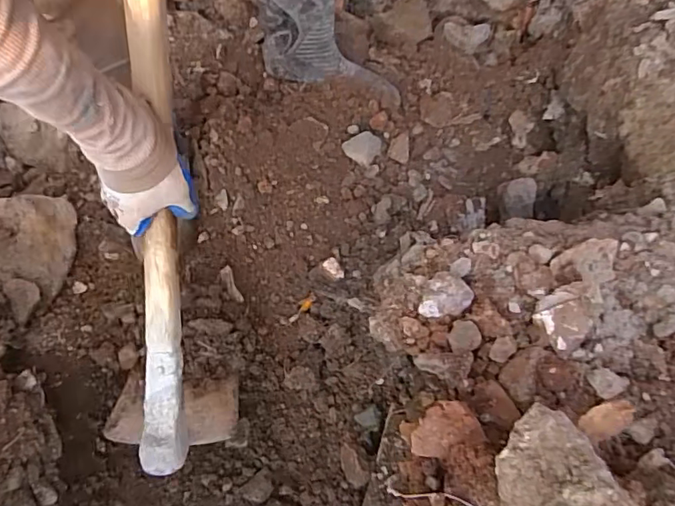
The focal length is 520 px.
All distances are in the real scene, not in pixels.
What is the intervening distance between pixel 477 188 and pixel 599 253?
1.180ft

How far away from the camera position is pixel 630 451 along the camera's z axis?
0.49 metres

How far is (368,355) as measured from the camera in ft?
2.48

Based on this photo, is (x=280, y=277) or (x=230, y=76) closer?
(x=280, y=277)

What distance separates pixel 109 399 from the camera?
0.72 meters

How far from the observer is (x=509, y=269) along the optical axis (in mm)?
658

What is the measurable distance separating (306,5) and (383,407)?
2.089ft

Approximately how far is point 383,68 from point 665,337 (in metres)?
0.72

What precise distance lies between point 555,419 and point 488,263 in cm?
30.0

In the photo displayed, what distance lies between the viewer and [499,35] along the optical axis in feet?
3.80

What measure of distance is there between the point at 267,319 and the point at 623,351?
495 mm

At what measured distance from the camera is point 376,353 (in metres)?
0.75

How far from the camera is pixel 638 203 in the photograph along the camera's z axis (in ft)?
2.69

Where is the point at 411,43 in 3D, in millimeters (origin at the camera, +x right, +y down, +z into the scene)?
(149, -414, 1117)

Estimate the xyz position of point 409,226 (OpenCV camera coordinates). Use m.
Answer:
(0.124, -0.041, 0.912)

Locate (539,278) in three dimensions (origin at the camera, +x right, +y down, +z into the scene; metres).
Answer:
(0.245, 0.034, 0.637)

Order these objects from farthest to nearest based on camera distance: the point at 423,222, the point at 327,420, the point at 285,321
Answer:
the point at 423,222 → the point at 285,321 → the point at 327,420

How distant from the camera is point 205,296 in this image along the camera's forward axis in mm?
774

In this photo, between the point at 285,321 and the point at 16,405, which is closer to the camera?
the point at 16,405

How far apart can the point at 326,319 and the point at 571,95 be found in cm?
62.8

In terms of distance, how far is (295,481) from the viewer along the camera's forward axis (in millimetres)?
694

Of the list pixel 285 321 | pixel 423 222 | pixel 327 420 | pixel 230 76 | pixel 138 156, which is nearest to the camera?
pixel 138 156

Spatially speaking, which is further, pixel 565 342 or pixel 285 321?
pixel 285 321
